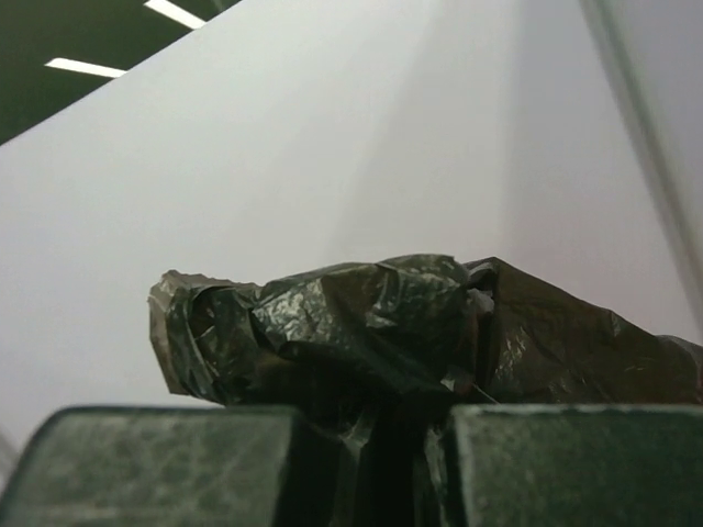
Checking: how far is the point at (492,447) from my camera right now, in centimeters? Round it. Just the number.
3
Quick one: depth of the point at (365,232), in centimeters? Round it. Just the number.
73
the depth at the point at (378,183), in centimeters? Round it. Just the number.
70
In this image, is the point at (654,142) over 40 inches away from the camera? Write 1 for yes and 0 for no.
0
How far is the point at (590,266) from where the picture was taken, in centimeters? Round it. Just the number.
70
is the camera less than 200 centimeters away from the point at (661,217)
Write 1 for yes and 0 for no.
1
